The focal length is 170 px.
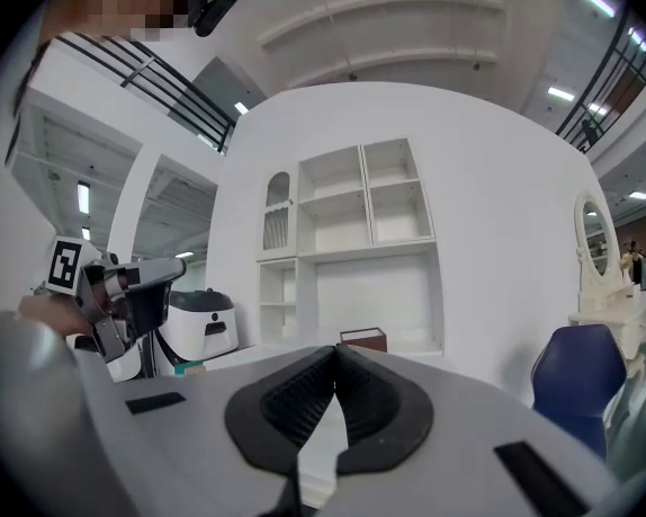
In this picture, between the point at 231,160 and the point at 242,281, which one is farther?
the point at 231,160

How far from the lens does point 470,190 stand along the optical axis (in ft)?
2.524

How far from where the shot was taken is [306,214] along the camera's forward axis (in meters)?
1.060

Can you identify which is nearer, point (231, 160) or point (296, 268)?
point (296, 268)

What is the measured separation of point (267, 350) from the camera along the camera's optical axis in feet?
2.716

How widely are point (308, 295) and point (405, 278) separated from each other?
562 mm

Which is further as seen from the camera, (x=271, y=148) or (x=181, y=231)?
(x=181, y=231)

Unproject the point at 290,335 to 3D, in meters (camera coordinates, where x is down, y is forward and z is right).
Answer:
(0.521, 1.094, -0.222)

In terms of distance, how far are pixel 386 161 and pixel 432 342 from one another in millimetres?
1095

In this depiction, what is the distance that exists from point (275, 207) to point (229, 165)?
57.22 inches

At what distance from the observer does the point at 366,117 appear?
1146 mm

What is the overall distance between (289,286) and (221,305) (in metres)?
0.482

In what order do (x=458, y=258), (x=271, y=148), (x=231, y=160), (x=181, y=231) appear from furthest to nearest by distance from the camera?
1. (x=181, y=231)
2. (x=231, y=160)
3. (x=271, y=148)
4. (x=458, y=258)

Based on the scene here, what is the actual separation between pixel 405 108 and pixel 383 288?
144.1 cm

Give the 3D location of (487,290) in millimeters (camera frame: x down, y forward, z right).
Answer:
(164, 658, 859)

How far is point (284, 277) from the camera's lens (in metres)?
1.195

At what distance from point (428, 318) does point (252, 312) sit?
1.208 meters

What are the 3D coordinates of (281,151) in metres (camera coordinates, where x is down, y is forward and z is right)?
(-0.996, 1.423, -0.391)

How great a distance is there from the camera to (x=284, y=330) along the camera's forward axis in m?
1.119

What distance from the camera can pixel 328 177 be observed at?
117.4 cm

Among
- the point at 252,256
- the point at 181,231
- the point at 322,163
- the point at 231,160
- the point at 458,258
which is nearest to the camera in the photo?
the point at 458,258

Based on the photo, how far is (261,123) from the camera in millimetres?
1732

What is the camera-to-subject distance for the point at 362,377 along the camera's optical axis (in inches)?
3.01
